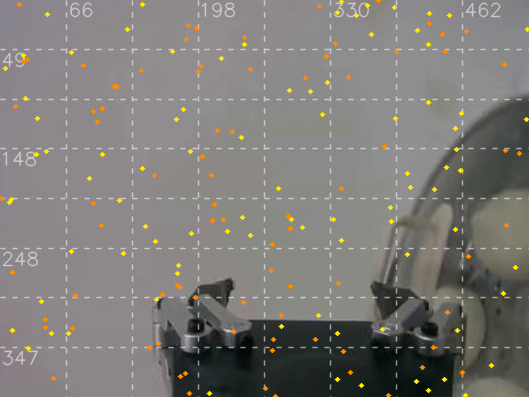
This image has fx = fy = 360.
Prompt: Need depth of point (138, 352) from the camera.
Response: 58.4cm

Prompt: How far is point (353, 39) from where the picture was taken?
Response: 67.6cm

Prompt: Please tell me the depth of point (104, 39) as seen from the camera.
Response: 66.9cm

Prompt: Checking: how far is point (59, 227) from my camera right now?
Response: 61.4cm

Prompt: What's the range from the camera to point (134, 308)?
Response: 59.6cm

